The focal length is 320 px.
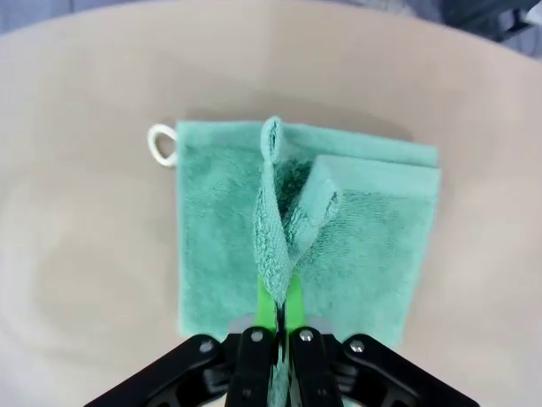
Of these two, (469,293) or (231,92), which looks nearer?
(231,92)

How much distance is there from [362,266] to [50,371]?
0.369 meters

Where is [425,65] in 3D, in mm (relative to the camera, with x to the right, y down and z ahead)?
(116, -105, 206)

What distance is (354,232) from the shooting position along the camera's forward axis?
195mm

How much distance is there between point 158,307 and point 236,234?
0.330ft

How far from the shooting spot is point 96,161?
0.725ft

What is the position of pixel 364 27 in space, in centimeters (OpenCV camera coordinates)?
(6.7, -12.7, 20.0)

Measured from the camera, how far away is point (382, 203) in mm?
191

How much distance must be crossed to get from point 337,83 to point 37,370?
44.9 centimetres

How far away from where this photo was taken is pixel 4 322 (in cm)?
26.4

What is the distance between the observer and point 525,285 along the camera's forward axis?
0.825 feet

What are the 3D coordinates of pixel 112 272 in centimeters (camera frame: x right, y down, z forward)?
(-13.3, 5.7, 24.3)

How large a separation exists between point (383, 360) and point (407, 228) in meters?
0.127

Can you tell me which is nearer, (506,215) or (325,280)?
(325,280)

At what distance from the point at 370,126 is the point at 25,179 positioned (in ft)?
0.948

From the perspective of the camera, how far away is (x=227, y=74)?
0.208m

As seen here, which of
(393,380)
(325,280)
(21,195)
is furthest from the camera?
(21,195)

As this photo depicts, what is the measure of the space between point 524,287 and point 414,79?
24.5 centimetres

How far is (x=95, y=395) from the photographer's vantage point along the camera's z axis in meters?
0.285

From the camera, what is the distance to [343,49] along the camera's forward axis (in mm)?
204

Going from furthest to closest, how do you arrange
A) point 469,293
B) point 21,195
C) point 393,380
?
point 469,293 → point 21,195 → point 393,380

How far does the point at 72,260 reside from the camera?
0.241 meters

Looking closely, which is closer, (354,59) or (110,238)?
(354,59)
